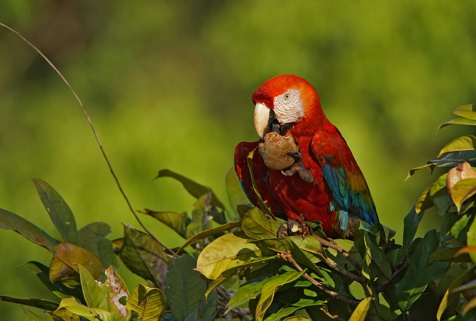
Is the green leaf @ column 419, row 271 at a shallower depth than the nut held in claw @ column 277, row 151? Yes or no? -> Yes.
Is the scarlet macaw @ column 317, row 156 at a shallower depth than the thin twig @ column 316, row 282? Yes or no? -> No.
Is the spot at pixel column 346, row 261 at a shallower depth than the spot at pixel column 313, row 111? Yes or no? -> Yes.
